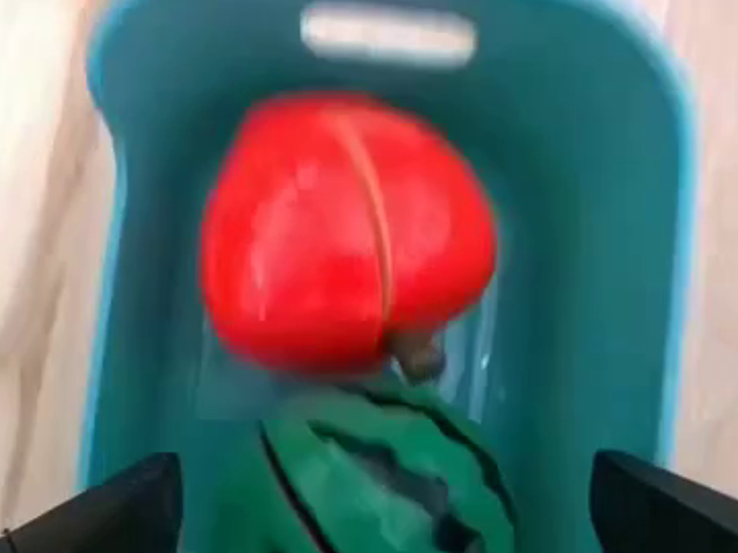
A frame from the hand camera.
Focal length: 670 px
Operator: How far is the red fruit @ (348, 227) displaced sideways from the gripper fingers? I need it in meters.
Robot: left: 0.006
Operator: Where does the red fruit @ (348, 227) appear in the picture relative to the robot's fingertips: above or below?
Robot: above
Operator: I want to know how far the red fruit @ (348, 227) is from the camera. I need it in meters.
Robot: 0.114
